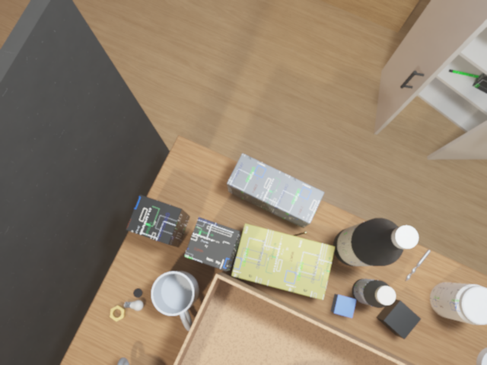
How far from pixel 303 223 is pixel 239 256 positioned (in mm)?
135

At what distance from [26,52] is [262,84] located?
4.640 feet

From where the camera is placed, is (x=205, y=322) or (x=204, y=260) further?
(x=205, y=322)

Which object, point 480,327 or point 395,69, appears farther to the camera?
point 395,69

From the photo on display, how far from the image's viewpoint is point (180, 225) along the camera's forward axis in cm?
81.2

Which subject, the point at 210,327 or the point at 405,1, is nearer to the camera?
the point at 210,327

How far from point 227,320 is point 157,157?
18.78 inches

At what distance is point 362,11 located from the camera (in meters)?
1.854

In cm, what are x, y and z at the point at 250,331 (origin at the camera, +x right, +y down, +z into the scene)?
(1.4, 28.5, 84.4)

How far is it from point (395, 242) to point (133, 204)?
0.714 meters

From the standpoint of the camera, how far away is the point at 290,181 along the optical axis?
31.62 inches

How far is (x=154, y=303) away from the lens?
0.776 meters

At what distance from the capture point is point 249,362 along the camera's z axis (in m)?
0.833

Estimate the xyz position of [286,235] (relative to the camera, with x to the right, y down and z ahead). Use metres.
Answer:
(0.080, 0.098, 0.817)

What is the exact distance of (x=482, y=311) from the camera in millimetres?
727

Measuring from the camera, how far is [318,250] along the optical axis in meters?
0.812

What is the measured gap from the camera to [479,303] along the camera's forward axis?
2.394 feet
